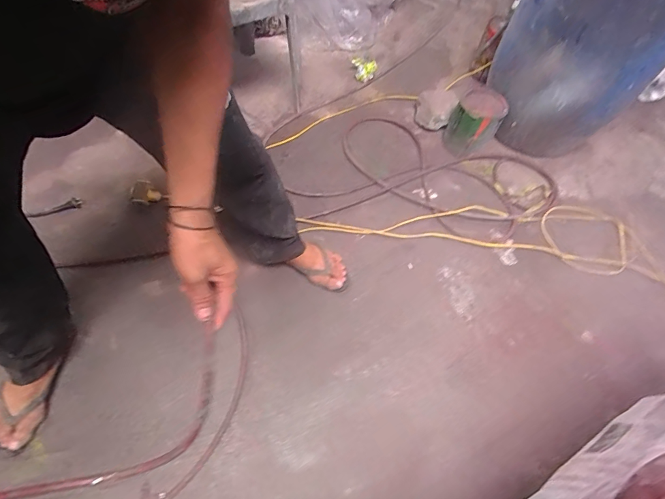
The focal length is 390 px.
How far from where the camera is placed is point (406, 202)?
1.297 m

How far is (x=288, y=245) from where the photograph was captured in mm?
1014

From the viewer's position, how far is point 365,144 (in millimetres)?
1407

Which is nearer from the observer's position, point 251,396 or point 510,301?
point 251,396

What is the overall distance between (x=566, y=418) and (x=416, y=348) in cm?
37.4

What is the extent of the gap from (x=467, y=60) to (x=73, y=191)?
1.555 m

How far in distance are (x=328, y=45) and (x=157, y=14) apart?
1.363 meters

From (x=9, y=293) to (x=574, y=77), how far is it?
4.731ft

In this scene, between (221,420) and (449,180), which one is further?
(449,180)

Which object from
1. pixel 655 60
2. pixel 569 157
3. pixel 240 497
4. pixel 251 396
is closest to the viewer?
pixel 240 497

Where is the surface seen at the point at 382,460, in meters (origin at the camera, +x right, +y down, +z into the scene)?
(0.115, 0.483, 0.887)

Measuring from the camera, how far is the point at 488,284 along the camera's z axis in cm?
115.8

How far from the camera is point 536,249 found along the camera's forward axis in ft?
4.017

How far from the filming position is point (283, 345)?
3.351 feet

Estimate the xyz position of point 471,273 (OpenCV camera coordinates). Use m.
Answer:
(0.420, 0.071, 1.174)

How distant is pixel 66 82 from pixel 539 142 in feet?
4.314

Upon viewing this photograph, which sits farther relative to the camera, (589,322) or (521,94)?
(521,94)

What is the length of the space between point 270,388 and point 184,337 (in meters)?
0.274

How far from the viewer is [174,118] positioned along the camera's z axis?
412mm

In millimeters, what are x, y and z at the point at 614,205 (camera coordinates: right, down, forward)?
(968, -151, 1332)

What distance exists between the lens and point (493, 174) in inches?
54.64

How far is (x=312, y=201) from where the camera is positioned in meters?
1.241

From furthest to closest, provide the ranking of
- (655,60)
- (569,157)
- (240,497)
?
1. (569,157)
2. (655,60)
3. (240,497)
